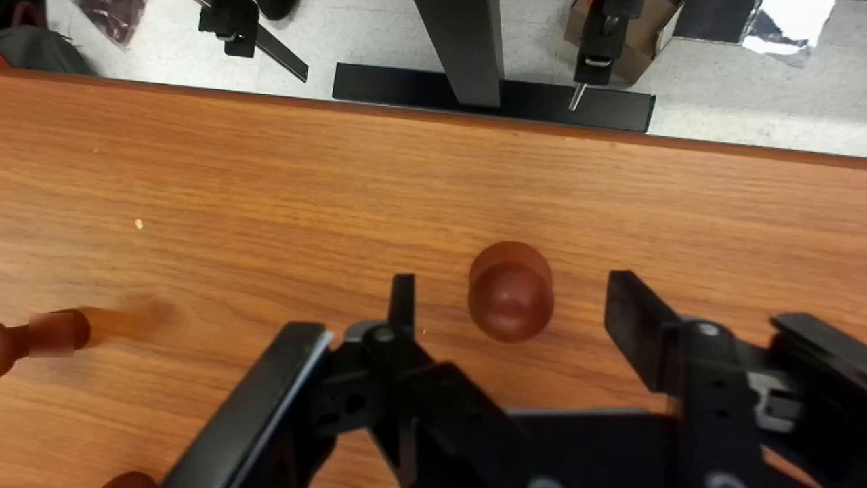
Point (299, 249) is 0.000 m above the tabletop.
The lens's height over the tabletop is 0.250 m.
